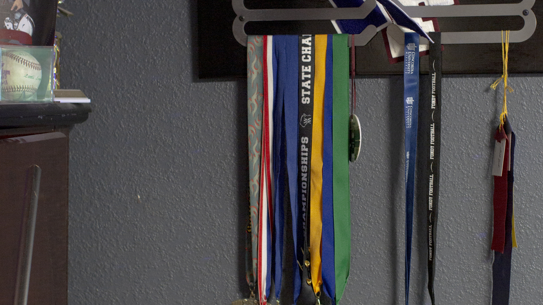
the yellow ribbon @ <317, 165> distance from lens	107.4 centimeters
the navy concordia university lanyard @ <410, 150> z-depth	106.9 centimeters
